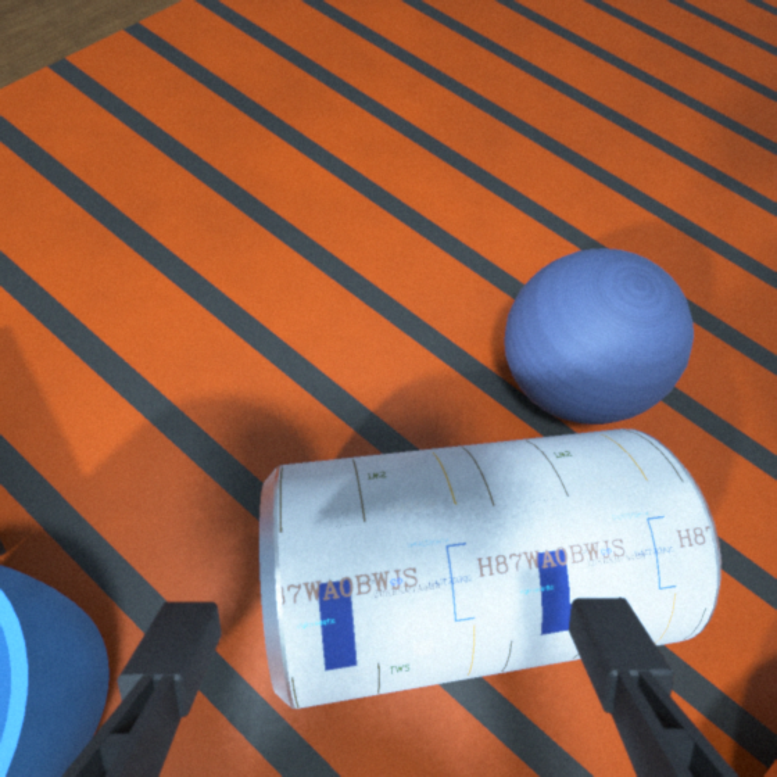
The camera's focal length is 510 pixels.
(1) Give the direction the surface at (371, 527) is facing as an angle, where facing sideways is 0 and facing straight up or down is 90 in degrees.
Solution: 81
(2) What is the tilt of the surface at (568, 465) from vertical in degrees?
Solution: 59
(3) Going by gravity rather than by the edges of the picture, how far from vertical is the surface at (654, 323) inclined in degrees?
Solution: 67
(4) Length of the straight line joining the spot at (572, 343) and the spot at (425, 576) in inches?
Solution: 3.6
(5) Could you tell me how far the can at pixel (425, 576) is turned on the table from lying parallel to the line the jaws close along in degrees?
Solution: 8
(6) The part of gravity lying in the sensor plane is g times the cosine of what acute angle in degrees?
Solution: 64
